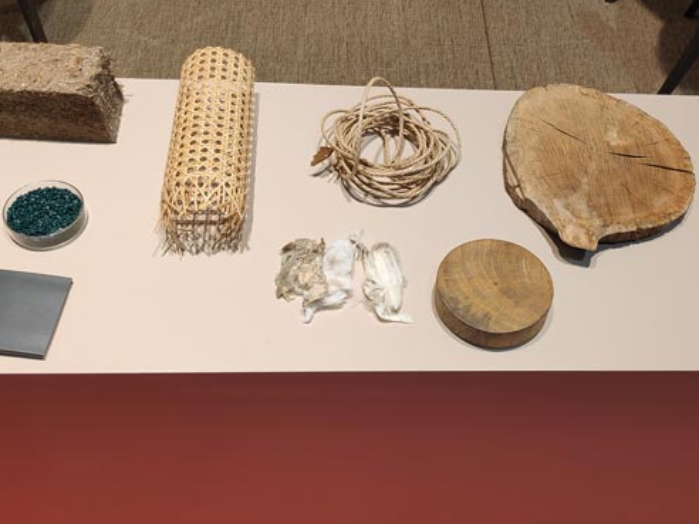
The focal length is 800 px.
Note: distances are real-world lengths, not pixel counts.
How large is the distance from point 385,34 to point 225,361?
170 centimetres

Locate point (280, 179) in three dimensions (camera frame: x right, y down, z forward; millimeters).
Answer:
(-108, -131, 1290)

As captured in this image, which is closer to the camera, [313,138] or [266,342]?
[266,342]

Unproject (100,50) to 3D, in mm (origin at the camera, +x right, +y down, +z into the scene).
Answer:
(-383, -327, 1291)

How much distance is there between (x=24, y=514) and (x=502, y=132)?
1.03 metres

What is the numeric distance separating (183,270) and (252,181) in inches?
7.7

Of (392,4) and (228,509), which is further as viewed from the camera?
(392,4)

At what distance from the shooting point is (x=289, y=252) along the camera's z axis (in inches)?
46.3

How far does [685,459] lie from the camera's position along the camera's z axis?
50.6 inches

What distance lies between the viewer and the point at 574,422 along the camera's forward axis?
119 cm

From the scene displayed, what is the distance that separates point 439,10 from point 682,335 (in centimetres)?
176

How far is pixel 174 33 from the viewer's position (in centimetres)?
253

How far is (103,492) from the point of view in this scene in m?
1.34

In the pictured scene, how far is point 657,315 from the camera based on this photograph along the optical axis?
113cm

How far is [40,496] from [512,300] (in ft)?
2.74

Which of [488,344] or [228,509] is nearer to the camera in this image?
[488,344]

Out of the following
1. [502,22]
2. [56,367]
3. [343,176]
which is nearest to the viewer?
[56,367]

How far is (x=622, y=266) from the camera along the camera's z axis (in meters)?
1.19

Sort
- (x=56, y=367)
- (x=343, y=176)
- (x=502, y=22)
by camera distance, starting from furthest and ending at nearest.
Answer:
(x=502, y=22) → (x=343, y=176) → (x=56, y=367)

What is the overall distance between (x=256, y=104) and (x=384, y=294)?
465mm

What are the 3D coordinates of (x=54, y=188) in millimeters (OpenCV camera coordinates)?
(-428, -107, 1219)

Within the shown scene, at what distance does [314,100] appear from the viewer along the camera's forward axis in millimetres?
1398

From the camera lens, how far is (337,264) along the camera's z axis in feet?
3.80
